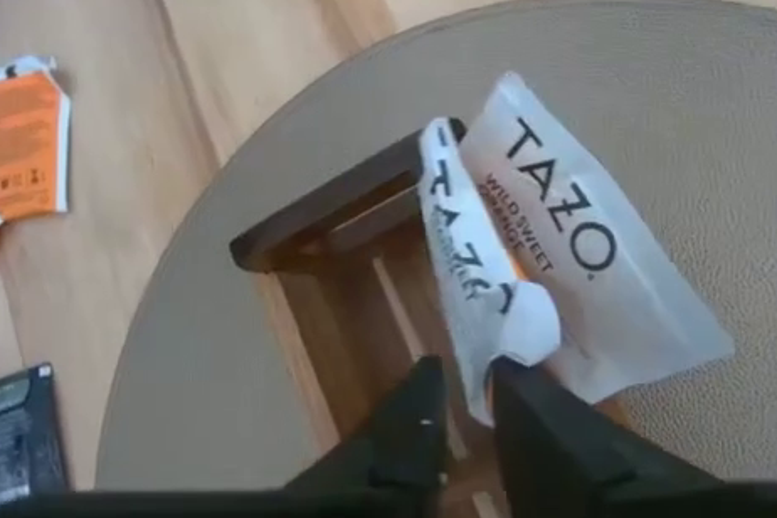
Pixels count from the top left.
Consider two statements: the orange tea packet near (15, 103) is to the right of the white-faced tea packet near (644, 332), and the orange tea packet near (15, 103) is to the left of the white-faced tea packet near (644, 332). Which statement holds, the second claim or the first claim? the second claim
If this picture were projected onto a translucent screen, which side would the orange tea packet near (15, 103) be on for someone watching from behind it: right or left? right
